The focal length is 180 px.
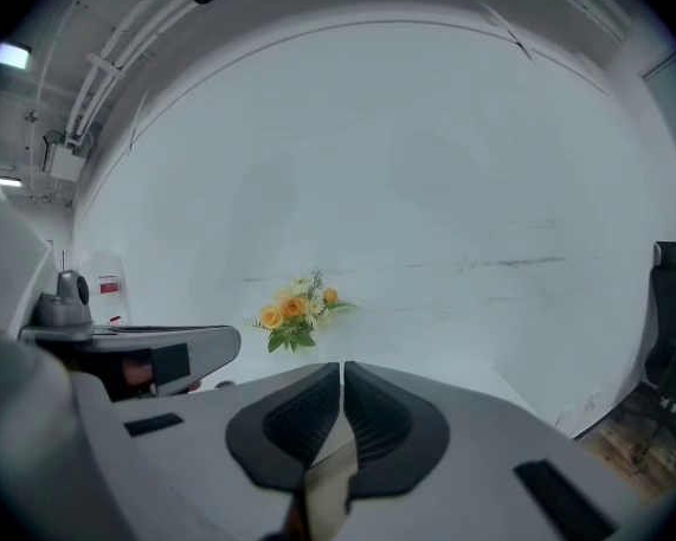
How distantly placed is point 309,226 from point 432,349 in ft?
1.480

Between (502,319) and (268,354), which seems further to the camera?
(268,354)

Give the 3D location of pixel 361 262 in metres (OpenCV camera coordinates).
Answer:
(0.057, -0.020, 0.430)

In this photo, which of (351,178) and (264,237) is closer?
(351,178)

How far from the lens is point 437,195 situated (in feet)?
1.271

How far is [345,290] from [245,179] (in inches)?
17.48

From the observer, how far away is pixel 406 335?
421 millimetres

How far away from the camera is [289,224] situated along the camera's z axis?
0.460 meters

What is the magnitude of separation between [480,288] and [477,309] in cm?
5.5

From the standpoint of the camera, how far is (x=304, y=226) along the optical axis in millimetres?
452

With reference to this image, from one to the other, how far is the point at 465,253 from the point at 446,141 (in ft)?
0.990

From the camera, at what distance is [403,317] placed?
1.378 feet

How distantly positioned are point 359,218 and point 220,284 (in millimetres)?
464

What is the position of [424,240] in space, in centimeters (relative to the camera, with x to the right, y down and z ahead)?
(20.5, -7.1, 40.0)

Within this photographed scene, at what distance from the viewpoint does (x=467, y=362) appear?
0.391 metres

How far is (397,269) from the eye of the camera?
0.416 meters

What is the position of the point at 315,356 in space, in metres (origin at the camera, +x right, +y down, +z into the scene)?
(-0.063, 0.238, 0.462)

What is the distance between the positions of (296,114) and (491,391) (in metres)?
0.923

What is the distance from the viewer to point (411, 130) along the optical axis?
1.275 feet

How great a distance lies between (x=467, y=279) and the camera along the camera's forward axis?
38.4 cm

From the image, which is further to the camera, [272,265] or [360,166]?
[272,265]
